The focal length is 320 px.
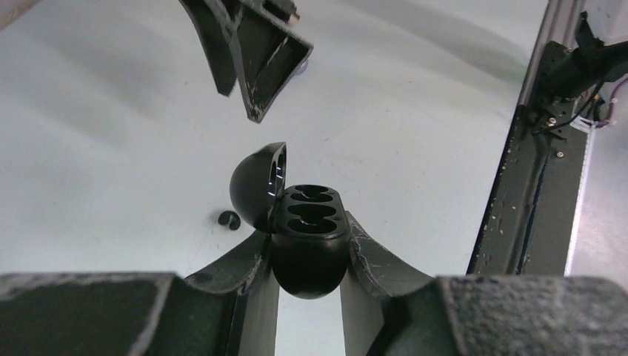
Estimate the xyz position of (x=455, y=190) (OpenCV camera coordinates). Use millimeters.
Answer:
(197, 18, 448)

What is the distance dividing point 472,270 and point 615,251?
225mm

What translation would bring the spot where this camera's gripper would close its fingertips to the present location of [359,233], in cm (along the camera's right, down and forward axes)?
(1.7, 0.0, -3.6)

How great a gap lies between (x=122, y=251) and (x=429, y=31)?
57.2 centimetres

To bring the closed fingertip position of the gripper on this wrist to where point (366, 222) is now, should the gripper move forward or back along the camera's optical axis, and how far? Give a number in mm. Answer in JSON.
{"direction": "forward", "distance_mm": 264}

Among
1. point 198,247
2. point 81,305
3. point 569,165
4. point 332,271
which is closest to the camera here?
point 81,305

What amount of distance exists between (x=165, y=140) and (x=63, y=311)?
1.388ft

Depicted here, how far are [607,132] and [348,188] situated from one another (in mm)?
463

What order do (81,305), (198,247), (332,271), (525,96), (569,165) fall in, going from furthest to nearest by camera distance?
(525,96), (569,165), (198,247), (332,271), (81,305)

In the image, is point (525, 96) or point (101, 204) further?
point (525, 96)

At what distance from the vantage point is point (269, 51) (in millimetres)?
251

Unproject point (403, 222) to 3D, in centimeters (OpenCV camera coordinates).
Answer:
(11.5, 5.8, 42.1)

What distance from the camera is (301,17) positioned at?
20.55 inches

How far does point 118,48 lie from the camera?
1.484 feet

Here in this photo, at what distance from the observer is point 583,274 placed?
42.8 cm

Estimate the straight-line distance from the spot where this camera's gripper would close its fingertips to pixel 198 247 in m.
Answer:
0.269

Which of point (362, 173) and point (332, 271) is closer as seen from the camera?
point (332, 271)

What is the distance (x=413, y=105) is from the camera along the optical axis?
49.1cm

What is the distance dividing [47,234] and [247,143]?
0.249 m

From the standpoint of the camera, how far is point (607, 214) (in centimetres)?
46.7

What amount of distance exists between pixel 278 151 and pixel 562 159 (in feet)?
1.781

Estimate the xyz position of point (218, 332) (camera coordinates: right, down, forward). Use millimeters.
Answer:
(-16, 25, 52)

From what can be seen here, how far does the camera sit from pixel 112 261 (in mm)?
354

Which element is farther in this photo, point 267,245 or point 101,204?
point 101,204

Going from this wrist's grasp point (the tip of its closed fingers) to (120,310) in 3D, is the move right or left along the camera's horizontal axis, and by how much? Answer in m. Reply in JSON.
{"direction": "left", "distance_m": 0.018}

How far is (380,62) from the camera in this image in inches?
20.15

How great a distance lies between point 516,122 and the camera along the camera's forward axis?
0.507 meters
